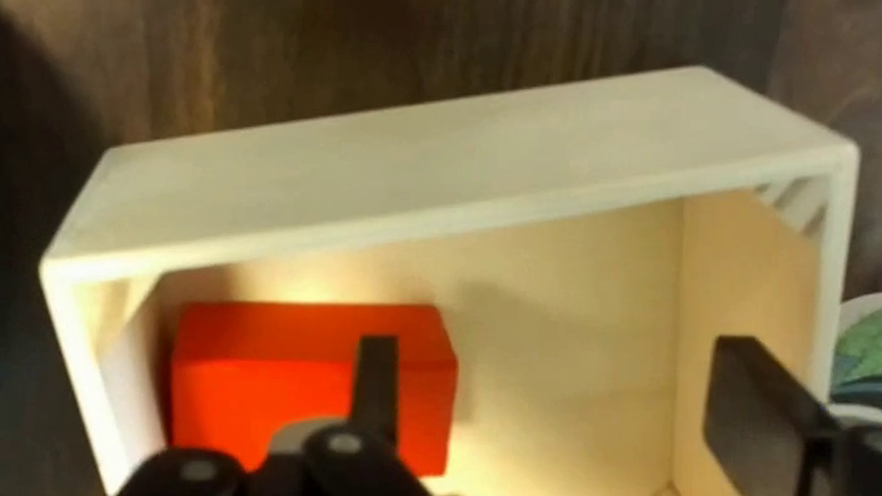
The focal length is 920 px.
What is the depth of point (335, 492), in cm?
11.3
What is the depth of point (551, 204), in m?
0.14
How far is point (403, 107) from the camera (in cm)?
19.8
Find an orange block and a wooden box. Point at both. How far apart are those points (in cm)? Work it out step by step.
Orange block: pixel (280, 377), depth: about 18.2 cm
Wooden box: pixel (442, 170), depth: about 15.1 cm
Gap in the image plane: about 4.8 cm
Depth gap = 18.2 - 15.1 = 3.1 cm
Distance = sqrt(gap in the image plane^2 + depth gap^2) = sqrt(4.8^2 + 3.1^2) = 5.7 cm
